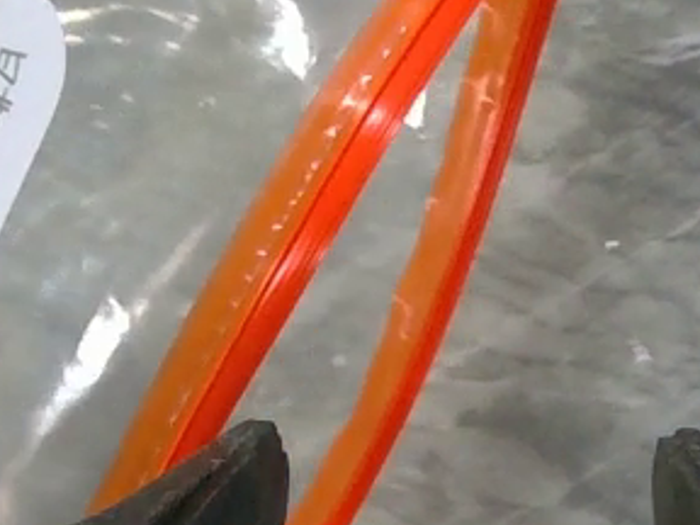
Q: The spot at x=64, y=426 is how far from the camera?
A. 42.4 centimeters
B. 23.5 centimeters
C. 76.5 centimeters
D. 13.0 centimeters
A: B.
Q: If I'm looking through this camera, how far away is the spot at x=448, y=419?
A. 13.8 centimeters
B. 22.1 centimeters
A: B.
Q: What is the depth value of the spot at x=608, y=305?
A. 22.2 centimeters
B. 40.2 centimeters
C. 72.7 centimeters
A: A.
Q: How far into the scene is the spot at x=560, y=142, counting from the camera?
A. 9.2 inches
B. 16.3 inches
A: A.
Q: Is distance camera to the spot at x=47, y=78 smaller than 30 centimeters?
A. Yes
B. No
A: A.
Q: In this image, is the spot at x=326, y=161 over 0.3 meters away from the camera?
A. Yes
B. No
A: B.
